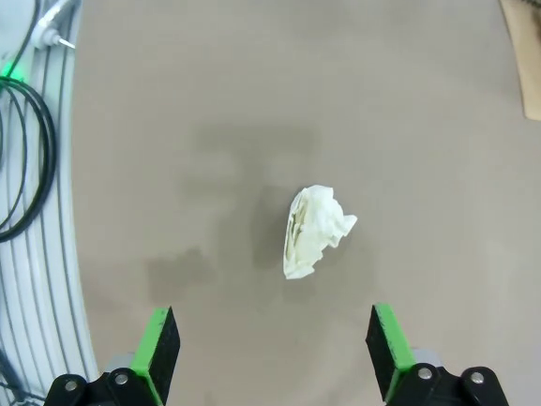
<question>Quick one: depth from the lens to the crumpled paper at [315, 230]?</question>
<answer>Around 21.1 centimetres.</answer>
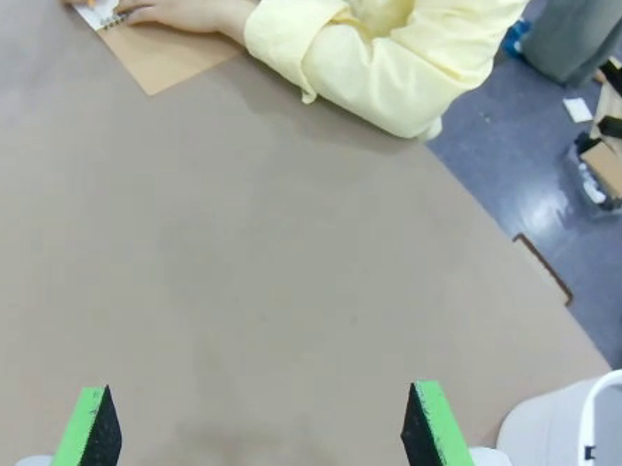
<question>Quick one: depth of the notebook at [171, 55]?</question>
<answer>Around 58.1 centimetres.</answer>
